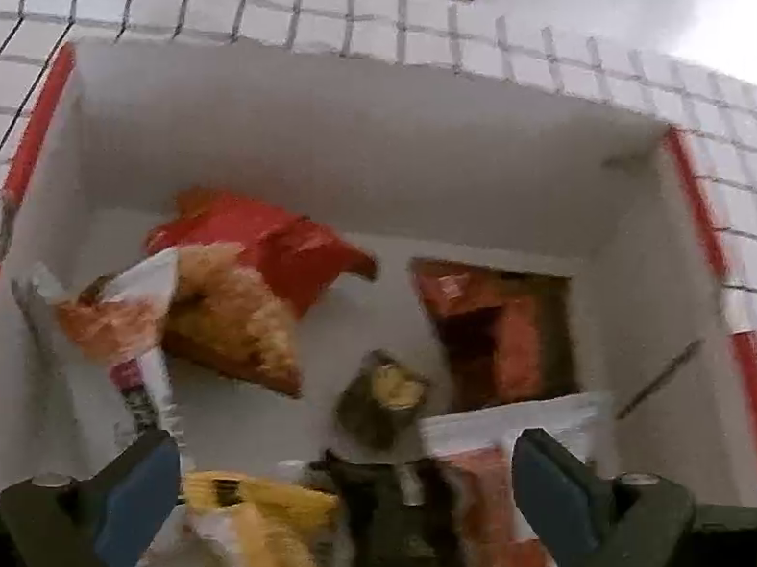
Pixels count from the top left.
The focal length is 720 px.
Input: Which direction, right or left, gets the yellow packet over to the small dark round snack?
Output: right
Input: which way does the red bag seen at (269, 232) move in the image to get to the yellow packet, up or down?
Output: down
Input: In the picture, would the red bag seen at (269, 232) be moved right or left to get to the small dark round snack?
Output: right
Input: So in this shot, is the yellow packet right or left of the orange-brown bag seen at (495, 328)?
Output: left
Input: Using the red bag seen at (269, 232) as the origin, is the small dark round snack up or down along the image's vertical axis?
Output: down
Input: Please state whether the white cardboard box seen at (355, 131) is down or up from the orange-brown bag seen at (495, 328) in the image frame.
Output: up
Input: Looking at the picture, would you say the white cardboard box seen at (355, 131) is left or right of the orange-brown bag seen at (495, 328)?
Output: left
